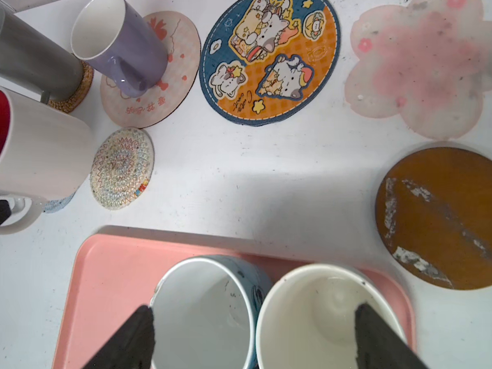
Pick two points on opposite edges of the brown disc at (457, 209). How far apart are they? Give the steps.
True size ≈ 10.7 cm
Edge pixels: (423, 279), (484, 157)
Size in pixels = √((484 - 423)² + (279 - 157)²) = 136 px
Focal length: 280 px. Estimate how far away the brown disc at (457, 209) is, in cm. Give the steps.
Depth = focal length · true size / size in pixels = 280 · 10.7 / 136 = 22.0 cm
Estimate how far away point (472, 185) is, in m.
0.228
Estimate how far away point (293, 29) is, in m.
0.335
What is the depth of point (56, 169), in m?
0.246
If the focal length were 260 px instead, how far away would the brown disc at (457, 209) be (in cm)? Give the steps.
Depth = focal length · true size / size in pixels = 260 · 10.7 / 136 = 20.5 cm
